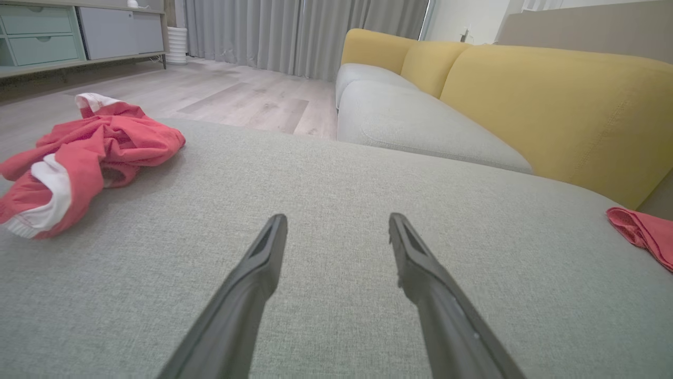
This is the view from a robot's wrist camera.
### If I drew a straight line from the surface at (269,101) to the surface at (596,313), how long would it be?
[A] 3.28 m
[B] 2.26 m
[C] 1.55 m
[D] 1.07 m
[B] 2.26 m

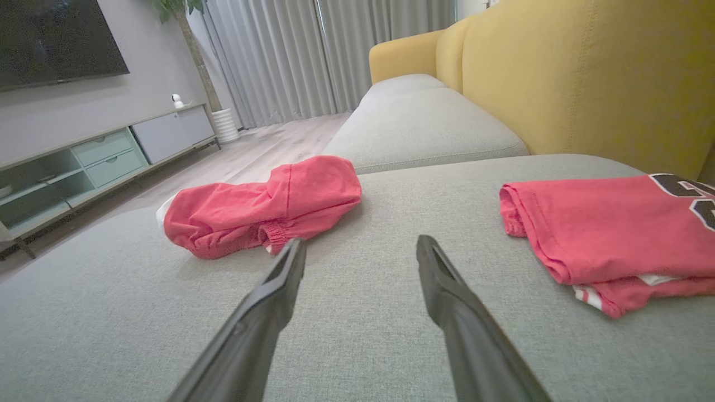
### If I drew a straight line from the surface at (240,334) to the surface at (605,102), how long would it be?
[A] 1.41 m
[B] 0.69 m
[C] 2.85 m
[B] 0.69 m

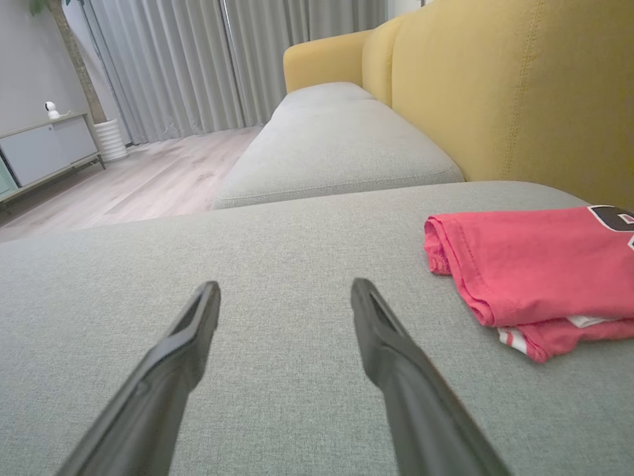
### If I drew a straight line from the surface at (409,263) to the surface at (142,180), how long would it be?
[A] 1.18 m
[B] 2.47 m
[B] 2.47 m

